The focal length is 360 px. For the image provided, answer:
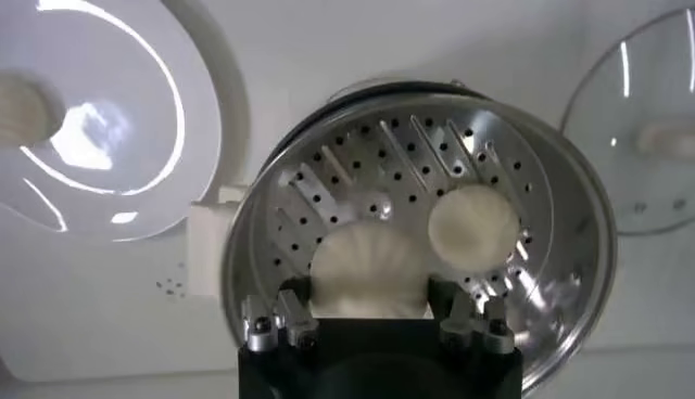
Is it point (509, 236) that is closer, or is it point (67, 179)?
point (509, 236)

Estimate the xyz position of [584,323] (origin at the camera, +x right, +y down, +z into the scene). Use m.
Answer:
(0.190, 0.100, 0.287)

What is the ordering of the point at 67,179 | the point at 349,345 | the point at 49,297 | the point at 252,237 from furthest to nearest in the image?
the point at 49,297, the point at 67,179, the point at 252,237, the point at 349,345

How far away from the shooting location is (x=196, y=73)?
38.5 centimetres

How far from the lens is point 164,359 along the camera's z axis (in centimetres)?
56.5

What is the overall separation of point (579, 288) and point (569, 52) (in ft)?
0.918

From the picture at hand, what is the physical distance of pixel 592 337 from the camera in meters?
0.588

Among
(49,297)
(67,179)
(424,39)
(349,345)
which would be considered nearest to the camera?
(349,345)

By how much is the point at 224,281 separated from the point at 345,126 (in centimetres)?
15.2

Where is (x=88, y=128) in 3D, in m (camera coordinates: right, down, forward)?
(-0.313, -0.086, 0.419)

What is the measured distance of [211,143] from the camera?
415mm

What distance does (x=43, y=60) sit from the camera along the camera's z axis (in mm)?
389

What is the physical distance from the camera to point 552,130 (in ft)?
0.736

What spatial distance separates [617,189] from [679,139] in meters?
0.091

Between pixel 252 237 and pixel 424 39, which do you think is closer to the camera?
pixel 252 237

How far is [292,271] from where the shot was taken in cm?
34.2

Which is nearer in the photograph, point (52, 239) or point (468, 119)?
point (468, 119)

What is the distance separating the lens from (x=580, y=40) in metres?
0.407

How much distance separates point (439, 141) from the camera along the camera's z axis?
0.300m

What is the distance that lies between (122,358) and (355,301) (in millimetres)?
533

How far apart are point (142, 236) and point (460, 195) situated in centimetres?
41.0

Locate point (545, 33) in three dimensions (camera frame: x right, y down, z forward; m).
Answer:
(0.221, -0.192, 0.402)

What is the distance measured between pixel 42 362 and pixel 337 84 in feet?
2.061
